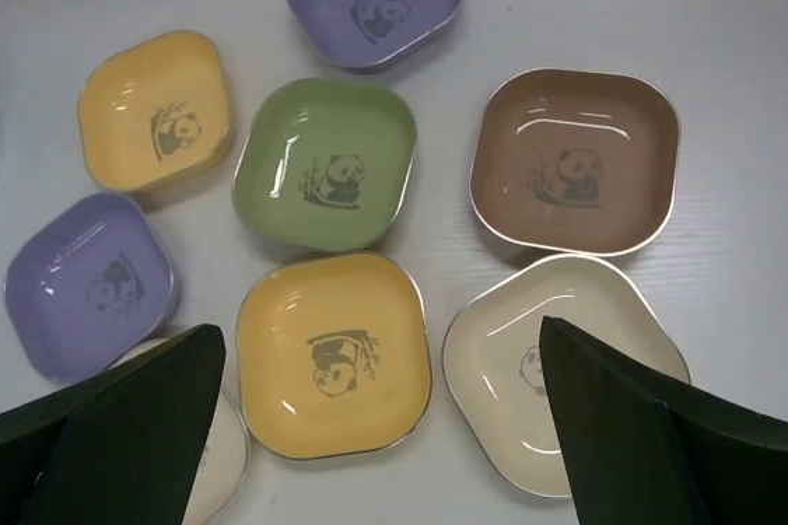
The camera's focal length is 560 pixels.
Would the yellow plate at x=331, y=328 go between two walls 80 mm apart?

No.

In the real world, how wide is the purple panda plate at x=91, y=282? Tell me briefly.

That'd be about 135 mm.

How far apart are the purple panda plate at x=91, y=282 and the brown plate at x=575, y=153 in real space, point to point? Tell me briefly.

Straight line: 429 mm.

